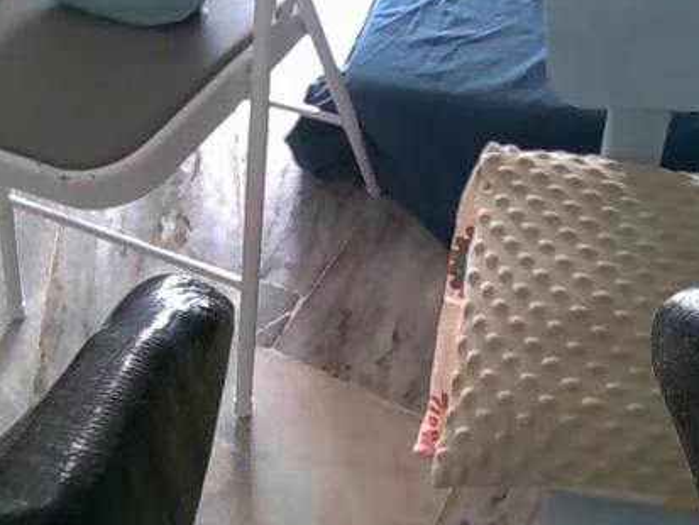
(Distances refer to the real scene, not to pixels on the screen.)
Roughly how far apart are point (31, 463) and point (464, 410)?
435 mm

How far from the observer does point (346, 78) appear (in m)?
0.950

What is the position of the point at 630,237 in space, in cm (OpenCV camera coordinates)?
(20.9, -1.8, 50.2)

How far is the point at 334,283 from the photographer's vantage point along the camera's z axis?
104.3cm

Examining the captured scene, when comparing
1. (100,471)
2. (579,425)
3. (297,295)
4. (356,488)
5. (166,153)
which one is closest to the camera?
(100,471)

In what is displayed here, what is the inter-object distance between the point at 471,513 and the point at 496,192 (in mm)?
450

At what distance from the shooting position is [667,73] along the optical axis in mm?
504

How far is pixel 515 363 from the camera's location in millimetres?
471

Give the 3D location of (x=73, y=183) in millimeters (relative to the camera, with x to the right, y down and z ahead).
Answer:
(-250, -71, 644)

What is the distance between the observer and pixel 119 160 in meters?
0.649

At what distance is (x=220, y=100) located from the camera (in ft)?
2.394

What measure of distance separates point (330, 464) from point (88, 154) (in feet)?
1.554

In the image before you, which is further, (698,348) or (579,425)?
(579,425)

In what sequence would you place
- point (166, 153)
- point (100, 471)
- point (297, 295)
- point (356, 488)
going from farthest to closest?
point (297, 295)
point (356, 488)
point (166, 153)
point (100, 471)

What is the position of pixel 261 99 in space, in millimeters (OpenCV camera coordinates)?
(-93, -173, 744)

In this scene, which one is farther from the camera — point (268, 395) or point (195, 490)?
point (268, 395)

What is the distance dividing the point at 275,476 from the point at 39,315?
18.65 inches

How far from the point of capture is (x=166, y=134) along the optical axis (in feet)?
2.209

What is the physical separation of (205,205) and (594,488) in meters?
0.868

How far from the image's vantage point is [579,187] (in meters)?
0.534

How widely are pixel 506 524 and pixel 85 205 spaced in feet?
1.928

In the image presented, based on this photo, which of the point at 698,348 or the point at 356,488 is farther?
the point at 356,488

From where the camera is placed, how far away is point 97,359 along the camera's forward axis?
0.076 metres
